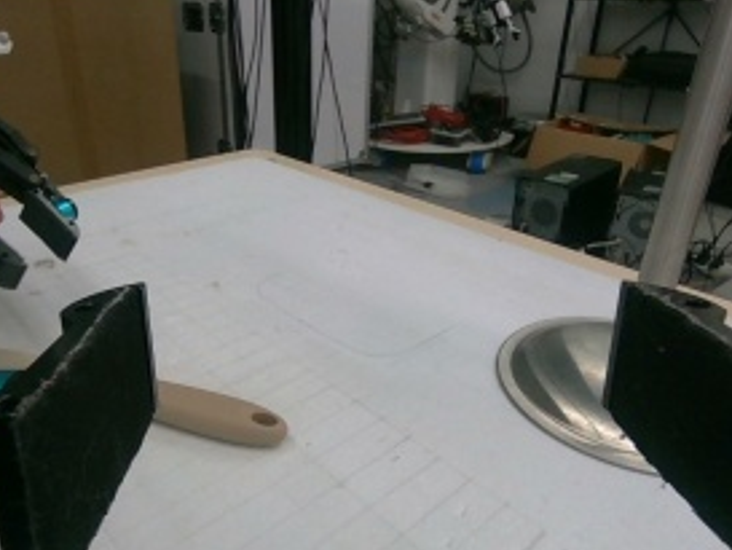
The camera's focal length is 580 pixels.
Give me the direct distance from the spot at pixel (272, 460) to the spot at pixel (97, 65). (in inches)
82.0 in
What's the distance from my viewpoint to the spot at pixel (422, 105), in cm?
339.7 cm
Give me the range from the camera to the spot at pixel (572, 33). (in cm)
343.4 cm
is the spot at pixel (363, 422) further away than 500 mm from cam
no
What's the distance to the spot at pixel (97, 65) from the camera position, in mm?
1974 mm
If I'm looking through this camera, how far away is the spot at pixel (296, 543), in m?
0.237 m
